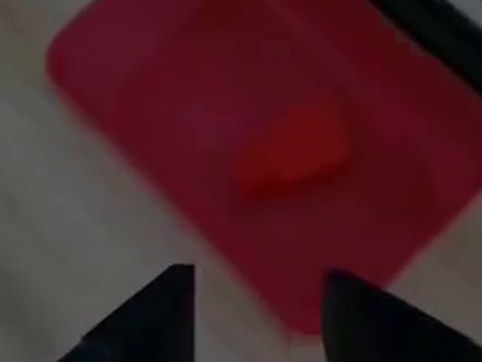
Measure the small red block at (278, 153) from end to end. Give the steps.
Actual size ~ 5.5 cm
Edges: (236, 168), (346, 129)
Size in the image = sqrt((346 - 236)**2 + (168 - 129)**2) = 117 px
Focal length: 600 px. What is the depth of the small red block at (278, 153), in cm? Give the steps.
Distance from the camera = focal length * actual size / size in the image = 600 * 5.5 / 117 = 28.2 cm
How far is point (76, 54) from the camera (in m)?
0.286
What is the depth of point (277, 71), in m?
0.329
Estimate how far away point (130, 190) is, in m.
0.331
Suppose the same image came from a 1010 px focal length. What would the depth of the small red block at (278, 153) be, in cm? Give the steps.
Distance from the camera = focal length * actual size / size in the image = 1010 * 5.5 / 117 = 47.5 cm
